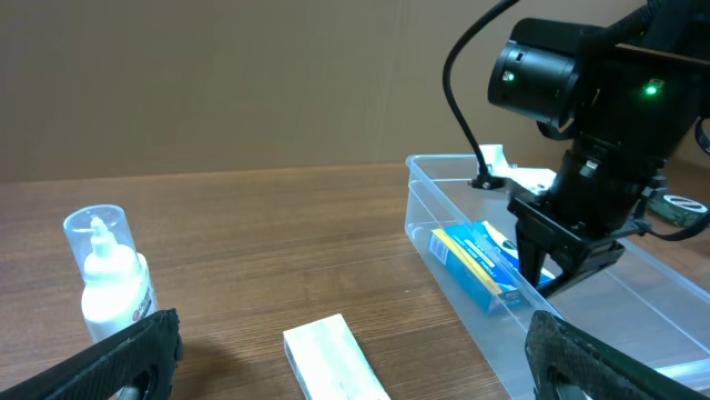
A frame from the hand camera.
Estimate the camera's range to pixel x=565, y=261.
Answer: Around 254 millimetres.
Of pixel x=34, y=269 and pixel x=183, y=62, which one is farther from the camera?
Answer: pixel x=183, y=62
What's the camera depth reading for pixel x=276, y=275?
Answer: Roughly 379 millimetres from the viewpoint.
